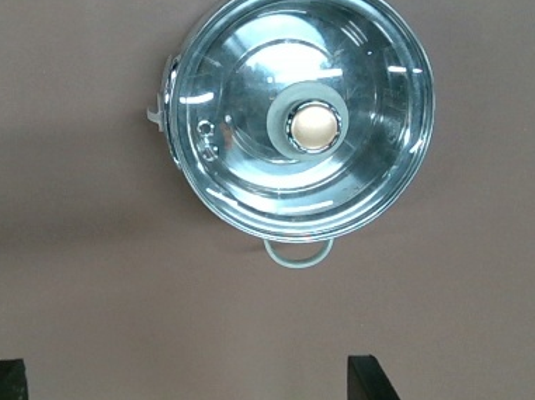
(1) Quick sanity check: is the pot at (294, 114) closer than 100 mm to the end effector tips? Write 1 for yes and 0 for no.
Solution: 0
